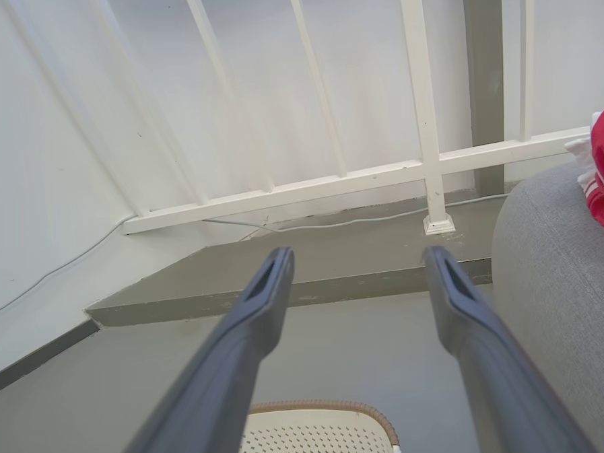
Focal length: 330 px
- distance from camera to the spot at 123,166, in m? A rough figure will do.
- 0.95 m
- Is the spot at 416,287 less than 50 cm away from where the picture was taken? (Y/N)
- N
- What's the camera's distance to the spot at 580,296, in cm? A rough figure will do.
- 26 cm
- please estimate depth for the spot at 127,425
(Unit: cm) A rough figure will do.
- 71 cm
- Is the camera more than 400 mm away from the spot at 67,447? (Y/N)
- Y
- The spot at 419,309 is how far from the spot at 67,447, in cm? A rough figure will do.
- 79 cm
